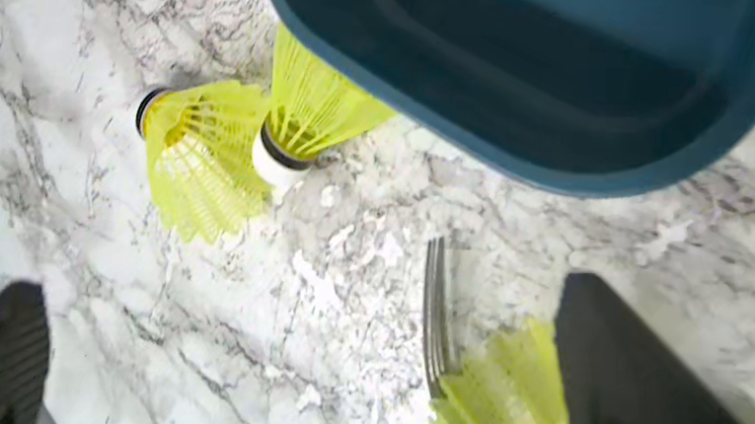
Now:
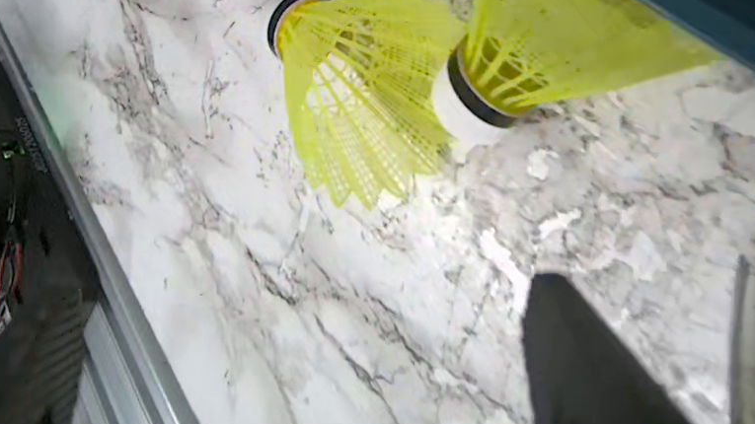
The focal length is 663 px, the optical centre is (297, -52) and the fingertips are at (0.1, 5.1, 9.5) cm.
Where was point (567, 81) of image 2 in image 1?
[325, 130]
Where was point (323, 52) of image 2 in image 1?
[176, 132]
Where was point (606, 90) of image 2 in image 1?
[358, 137]
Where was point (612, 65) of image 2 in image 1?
[348, 119]
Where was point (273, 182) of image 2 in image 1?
[145, 246]
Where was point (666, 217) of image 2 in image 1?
[401, 219]
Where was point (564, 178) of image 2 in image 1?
[343, 204]
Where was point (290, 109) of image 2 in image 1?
[151, 180]
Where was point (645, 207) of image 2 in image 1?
[390, 215]
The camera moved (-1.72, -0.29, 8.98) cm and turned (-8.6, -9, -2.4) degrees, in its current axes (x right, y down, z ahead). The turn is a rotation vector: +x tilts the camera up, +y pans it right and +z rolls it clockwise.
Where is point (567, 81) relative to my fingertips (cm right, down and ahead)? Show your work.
In image 1: (325, 130)
Lens distortion: small
Without the rotation = (325, 130) rotated by (8.6, 9, 2.4) degrees = (423, 32)
Parallax in x = 423 - 567 = -144 px
Pixels from centre = 423 - 297 = 126 px
Depth = (focal length × move right - pixels from centre × move ahead) / parallax = (663 × (-1.72) - 126 × 8.98) / (-144) = (-1140.36 - 1131.48) / (-144) = -2271.84 / (-144) = 15.8 cm
Right of the camera ≈ 6.5 cm
Down from the camera ≈ 3.0 cm
From the fingertips = (right, down, depth) - fingertips = (6.5, 3.0, 15.8) - (0.1, 5.1, 9.5) = (6.4, -2.1, 6.3) cm
Between the fingers? no
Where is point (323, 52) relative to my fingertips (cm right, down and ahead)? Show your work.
In image 1: (176, 132)
Lens distortion: small
Without the rotation = (176, 132) rotated by (8.6, 9, 2.4) degrees = (278, 23)
Parallax in x = 278 - 323 = -45 px
Pixels from centre = 278 - 297 = -19 px
Depth = (focal length × move right - pixels from centre × move ahead) / parallax = (663 × (-1.72) - (-19) × 8.98) / (-45) = (-1140.36 - (-170.62)) / (-45) = -969.74 / (-45) = 21.5 cm
Right of the camera ≈ 0.9 cm
Down from the camera ≈ 3.1 cm
From the fingertips = (right, down, depth) - fingertips = (0.9, 3.1, 21.5) - (0.1, 5.1, 9.5) = (0.8, -2.0, 12.0) cm
Between the fingers? no
